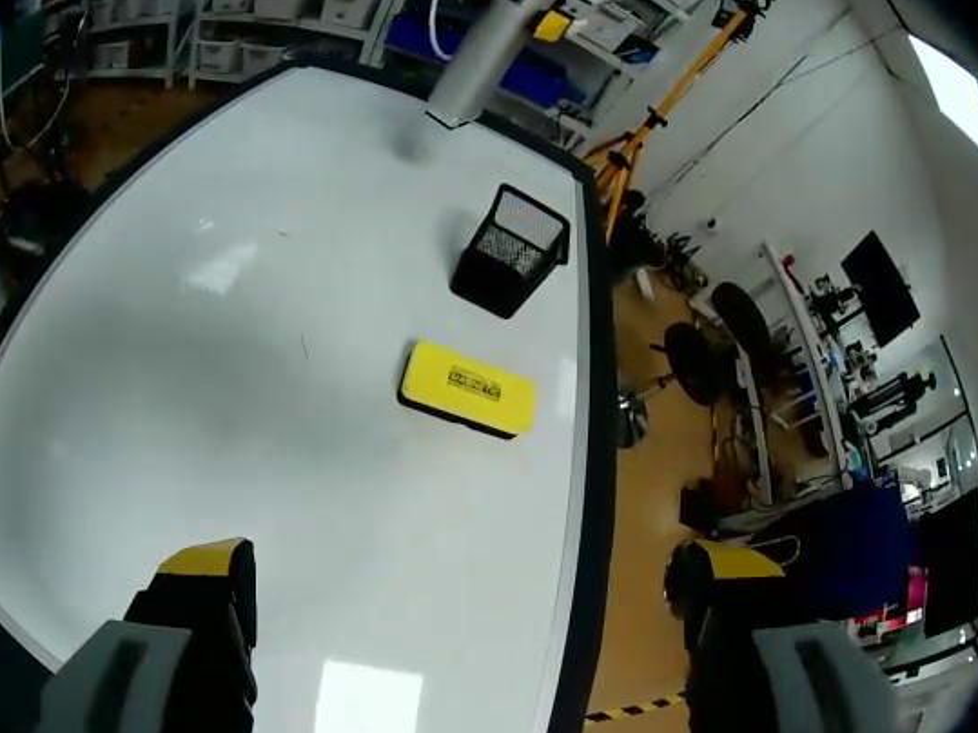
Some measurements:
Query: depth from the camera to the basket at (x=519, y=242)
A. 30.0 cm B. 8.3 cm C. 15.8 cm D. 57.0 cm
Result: A.
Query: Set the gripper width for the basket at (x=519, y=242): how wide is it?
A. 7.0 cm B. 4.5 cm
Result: A.
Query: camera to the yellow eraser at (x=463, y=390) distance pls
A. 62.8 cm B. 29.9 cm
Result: B.
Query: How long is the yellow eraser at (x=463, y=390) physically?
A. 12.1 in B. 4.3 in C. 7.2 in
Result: B.
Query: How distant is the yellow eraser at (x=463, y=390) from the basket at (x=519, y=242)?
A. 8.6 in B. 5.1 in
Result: B.
